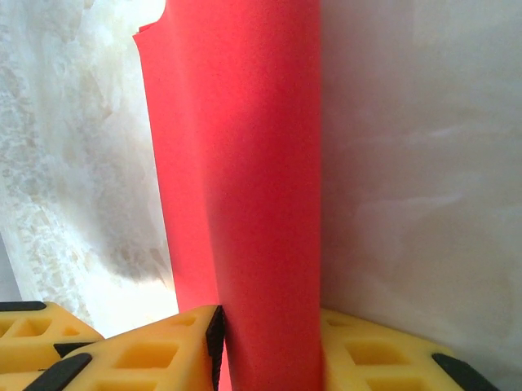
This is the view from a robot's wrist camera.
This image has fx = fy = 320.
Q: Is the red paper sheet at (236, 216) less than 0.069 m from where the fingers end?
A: yes
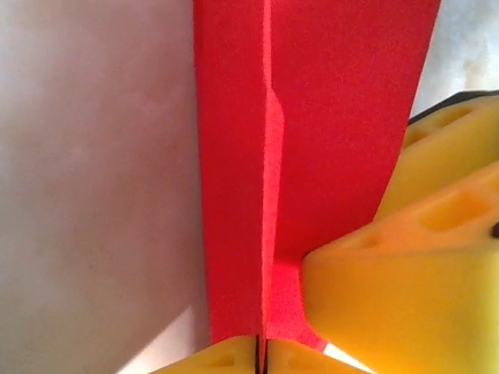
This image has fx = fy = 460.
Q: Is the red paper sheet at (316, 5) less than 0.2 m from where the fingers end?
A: yes
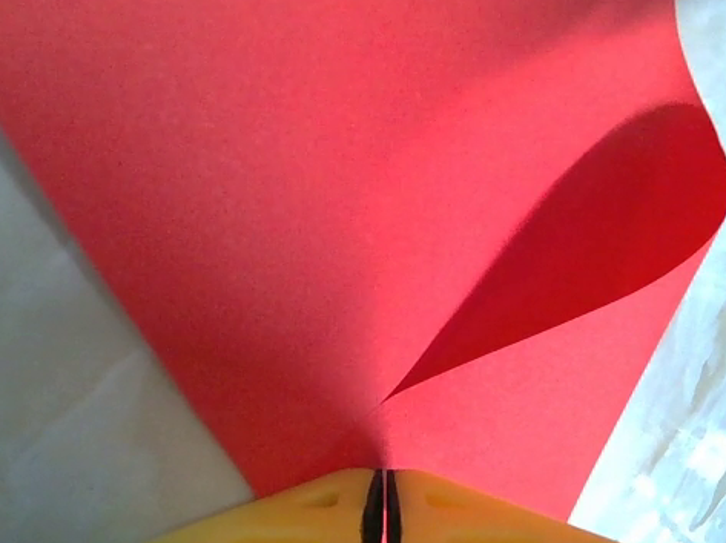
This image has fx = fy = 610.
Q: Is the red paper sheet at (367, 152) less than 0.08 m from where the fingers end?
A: yes
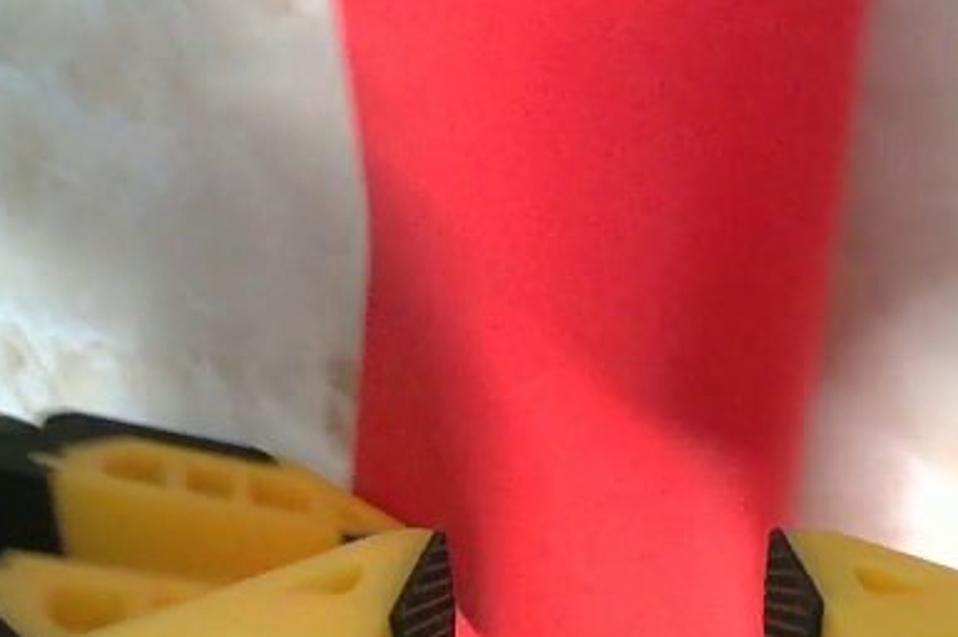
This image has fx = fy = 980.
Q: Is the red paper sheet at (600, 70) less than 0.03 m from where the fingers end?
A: no
